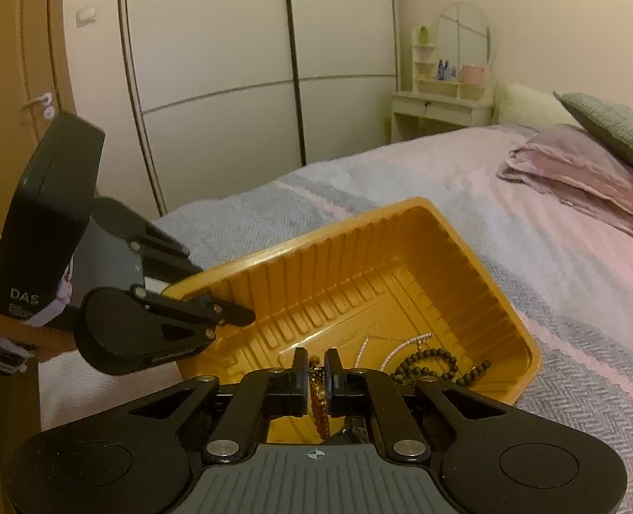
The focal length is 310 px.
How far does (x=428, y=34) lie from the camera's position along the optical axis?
167.6 cm

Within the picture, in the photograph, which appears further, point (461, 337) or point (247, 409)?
point (461, 337)

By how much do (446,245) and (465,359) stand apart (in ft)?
0.38

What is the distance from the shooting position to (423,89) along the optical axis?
188.4 centimetres

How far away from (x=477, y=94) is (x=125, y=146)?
1957 millimetres

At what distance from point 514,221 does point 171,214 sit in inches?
26.03

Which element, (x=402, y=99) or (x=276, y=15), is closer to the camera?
(x=276, y=15)

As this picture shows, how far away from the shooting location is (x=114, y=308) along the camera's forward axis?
13.0 cm

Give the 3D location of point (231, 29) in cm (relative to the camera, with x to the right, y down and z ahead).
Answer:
(-40.9, -112.6, 123.1)

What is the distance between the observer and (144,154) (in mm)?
1271

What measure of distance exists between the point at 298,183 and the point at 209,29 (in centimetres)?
115.6

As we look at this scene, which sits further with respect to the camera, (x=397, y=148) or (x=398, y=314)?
(x=397, y=148)

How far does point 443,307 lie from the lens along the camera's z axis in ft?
0.98

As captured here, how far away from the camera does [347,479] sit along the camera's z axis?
0.152 ft

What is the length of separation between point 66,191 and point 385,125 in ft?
7.56

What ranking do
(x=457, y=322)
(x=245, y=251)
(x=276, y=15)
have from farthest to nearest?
(x=276, y=15)
(x=245, y=251)
(x=457, y=322)

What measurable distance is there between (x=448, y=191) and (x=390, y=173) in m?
0.14

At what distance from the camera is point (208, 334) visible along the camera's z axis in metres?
0.18

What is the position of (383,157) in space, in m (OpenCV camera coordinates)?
(0.183, -0.274, 0.832)

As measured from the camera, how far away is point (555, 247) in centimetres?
44.2

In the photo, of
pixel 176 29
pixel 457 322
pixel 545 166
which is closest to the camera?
pixel 457 322

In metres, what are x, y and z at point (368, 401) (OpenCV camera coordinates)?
(0.014, 0.038, 0.078)

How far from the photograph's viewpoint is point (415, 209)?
294 millimetres
